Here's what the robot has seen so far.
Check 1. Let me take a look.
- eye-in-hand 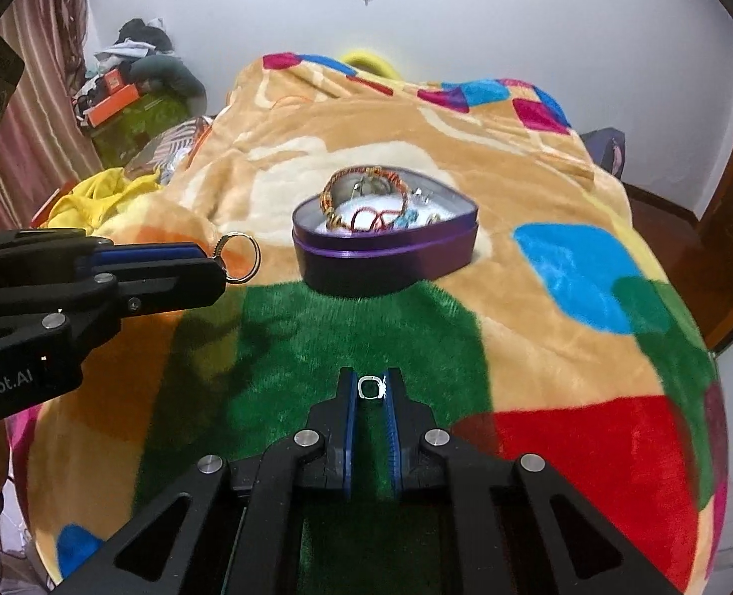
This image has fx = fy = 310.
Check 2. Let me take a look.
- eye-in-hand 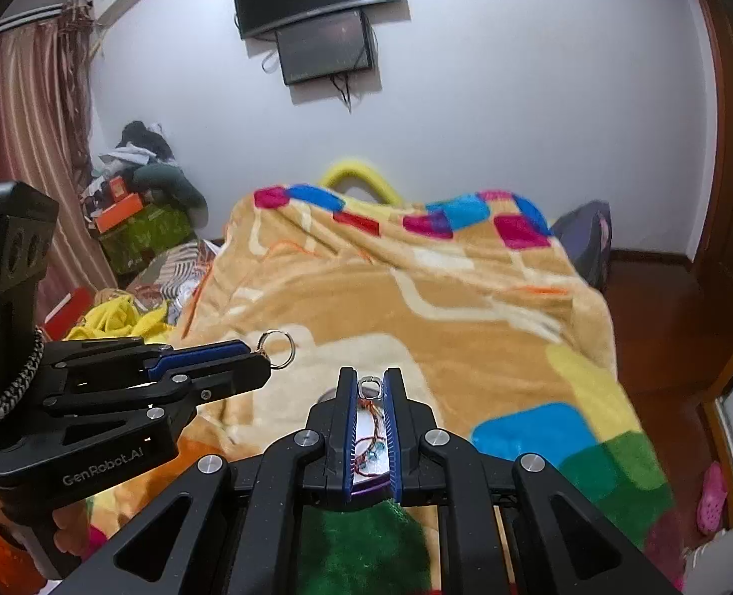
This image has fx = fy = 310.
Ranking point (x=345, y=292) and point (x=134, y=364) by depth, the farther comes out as point (x=345, y=292).
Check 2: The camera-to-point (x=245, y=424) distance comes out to 10.1 inches.
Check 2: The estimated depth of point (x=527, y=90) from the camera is 37.8 inches.
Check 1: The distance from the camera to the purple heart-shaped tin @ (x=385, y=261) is 5.7 inches.
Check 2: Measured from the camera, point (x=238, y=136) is 52.2 inches away.
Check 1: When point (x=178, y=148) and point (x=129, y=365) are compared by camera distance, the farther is point (x=178, y=148).
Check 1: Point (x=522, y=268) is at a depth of 6.6 inches.
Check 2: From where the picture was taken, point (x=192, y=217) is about 65.4 inches away.
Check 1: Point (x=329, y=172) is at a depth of 10.2 inches.
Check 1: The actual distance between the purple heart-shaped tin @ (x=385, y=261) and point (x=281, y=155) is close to 8.3 inches.
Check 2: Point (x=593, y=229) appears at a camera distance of 40.1 inches.
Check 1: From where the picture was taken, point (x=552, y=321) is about 5.5 inches away.
